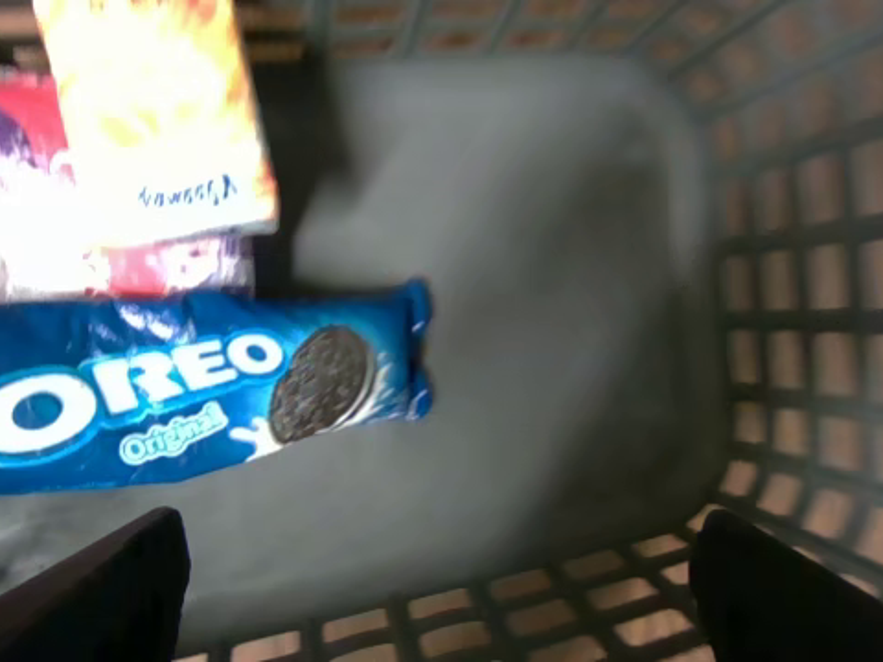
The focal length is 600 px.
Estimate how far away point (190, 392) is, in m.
0.188
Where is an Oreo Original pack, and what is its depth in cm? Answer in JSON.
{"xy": [138, 409], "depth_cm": 18.1}
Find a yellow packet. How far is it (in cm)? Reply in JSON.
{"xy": [146, 111], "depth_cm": 16.4}
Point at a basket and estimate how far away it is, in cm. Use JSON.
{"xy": [817, 276], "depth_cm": 24.4}
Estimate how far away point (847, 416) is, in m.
0.239
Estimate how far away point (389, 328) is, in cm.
23.7
